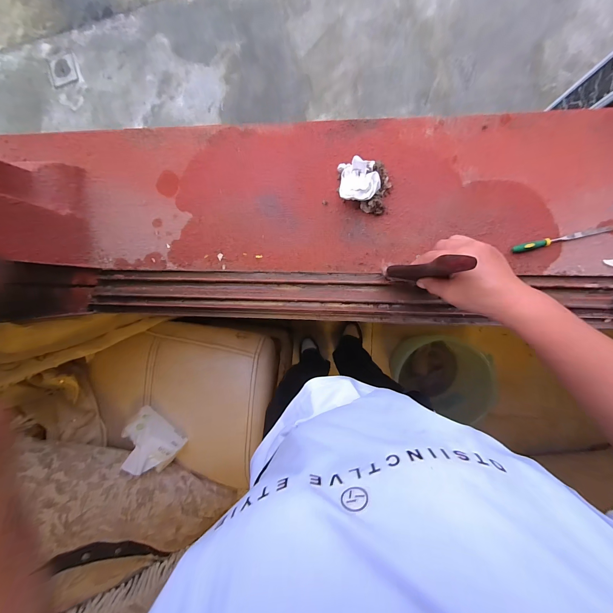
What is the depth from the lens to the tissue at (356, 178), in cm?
44.1
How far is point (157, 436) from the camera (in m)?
0.728
